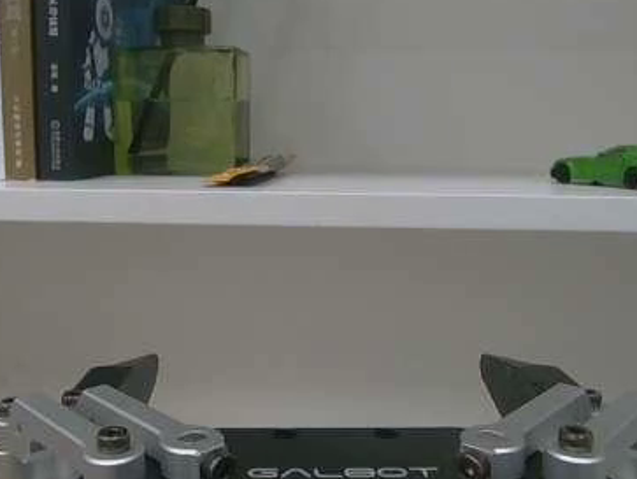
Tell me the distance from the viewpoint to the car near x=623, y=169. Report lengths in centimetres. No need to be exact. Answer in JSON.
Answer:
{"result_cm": 40}
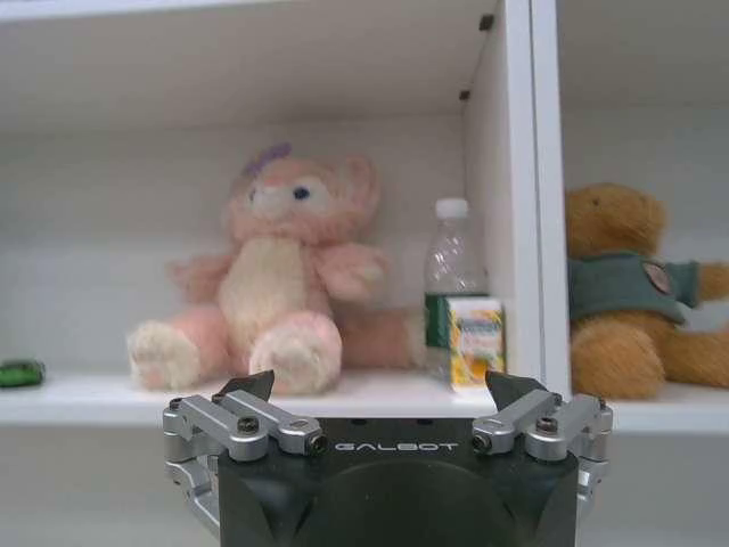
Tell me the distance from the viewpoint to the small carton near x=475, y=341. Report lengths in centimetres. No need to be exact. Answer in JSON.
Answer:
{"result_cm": 37}
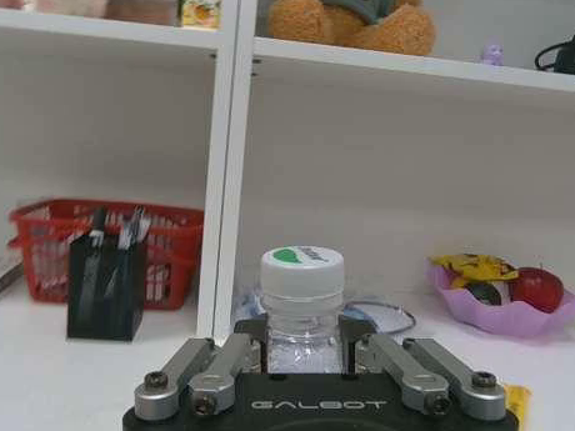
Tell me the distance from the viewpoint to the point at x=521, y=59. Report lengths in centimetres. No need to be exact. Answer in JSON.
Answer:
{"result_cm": 79}
